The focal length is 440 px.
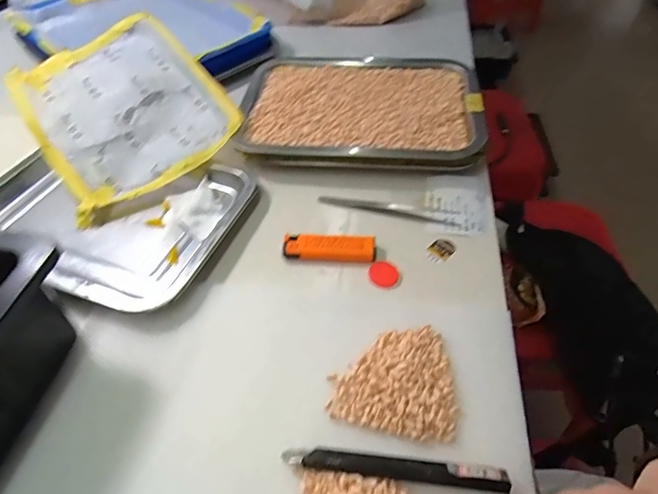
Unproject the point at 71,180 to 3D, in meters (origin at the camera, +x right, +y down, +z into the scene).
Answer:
(-0.253, -0.065, 0.437)

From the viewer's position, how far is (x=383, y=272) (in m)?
0.376

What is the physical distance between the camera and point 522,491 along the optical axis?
0.266 meters

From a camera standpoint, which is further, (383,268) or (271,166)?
(271,166)

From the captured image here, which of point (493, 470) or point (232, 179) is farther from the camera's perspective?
point (232, 179)

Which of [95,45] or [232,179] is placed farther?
[95,45]

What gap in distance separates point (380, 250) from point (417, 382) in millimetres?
132

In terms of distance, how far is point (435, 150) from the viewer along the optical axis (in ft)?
1.444

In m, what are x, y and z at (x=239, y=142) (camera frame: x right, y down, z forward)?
(-0.092, -0.108, 0.456)

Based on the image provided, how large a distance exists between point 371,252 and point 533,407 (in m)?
0.388

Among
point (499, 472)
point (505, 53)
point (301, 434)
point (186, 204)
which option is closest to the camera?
point (499, 472)

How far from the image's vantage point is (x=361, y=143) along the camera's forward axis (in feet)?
1.456

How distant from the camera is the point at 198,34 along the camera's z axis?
629mm

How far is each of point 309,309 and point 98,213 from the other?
227mm

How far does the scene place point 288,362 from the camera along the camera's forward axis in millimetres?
362

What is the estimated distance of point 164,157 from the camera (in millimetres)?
460

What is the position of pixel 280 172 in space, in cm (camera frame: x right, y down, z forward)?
(-4.9, -7.5, 45.0)

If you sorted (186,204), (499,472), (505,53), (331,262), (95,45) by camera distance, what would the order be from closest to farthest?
(499,472)
(331,262)
(186,204)
(95,45)
(505,53)

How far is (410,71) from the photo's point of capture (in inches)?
20.84

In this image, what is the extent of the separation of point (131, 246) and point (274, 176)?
0.493ft

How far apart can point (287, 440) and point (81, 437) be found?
0.476 feet

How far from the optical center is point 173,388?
33.7cm

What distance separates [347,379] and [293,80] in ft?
1.214
